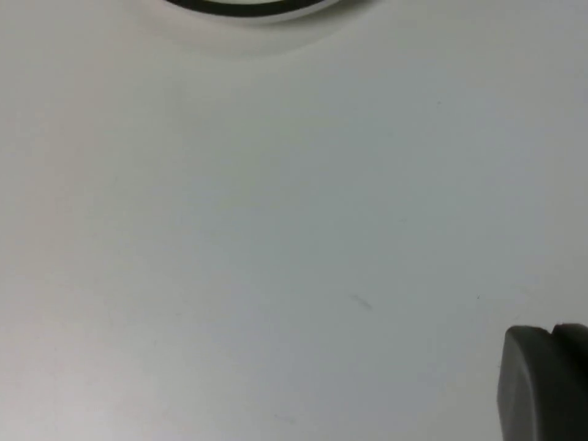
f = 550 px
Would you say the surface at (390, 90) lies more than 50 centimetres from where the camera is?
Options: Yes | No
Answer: No
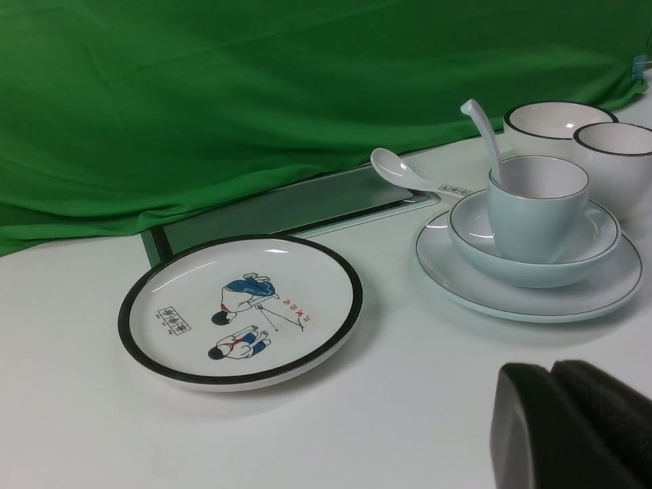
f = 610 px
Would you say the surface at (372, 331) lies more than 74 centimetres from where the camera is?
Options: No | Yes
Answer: No
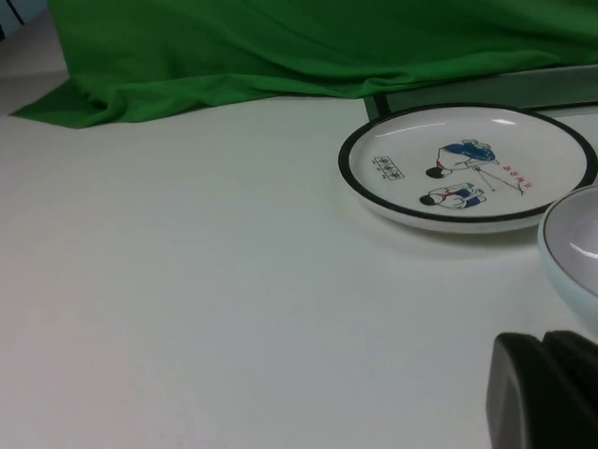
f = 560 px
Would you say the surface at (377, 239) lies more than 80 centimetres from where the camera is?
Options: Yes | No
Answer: No
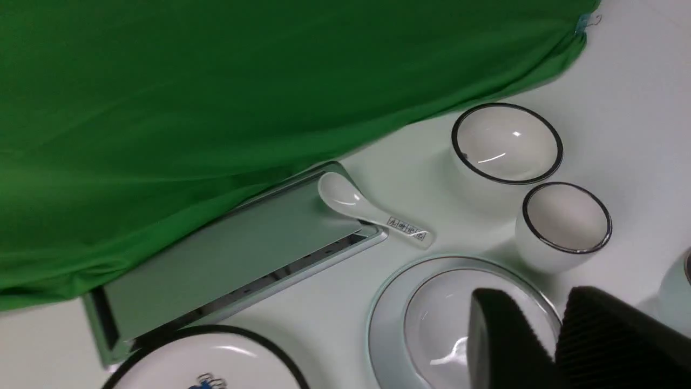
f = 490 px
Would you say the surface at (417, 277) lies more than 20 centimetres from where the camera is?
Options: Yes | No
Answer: Yes
